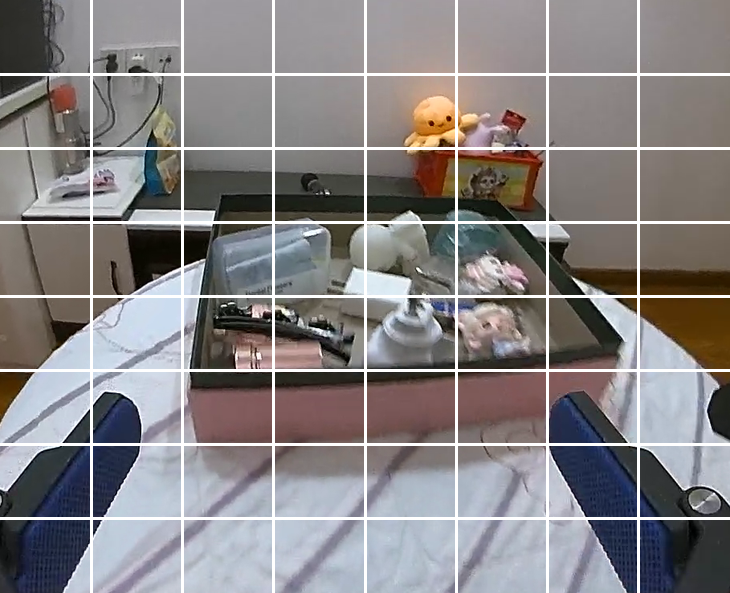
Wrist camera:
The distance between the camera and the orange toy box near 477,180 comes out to one hundred thirty-four centimetres.
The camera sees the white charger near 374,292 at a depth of thirty-eight centimetres.
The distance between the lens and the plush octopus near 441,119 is one hundred twenty-seven centimetres.
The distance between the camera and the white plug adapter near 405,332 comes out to thirty-two centimetres.
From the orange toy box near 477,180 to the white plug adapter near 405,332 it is one hundred eleven centimetres.
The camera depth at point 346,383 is twenty-seven centimetres.
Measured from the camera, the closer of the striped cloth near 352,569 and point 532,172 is the striped cloth near 352,569.
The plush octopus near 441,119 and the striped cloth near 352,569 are one hundred twenty-three centimetres apart.
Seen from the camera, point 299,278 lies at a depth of thirty-seven centimetres.
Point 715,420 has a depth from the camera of thirteen centimetres.
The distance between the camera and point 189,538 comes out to twenty-two centimetres.
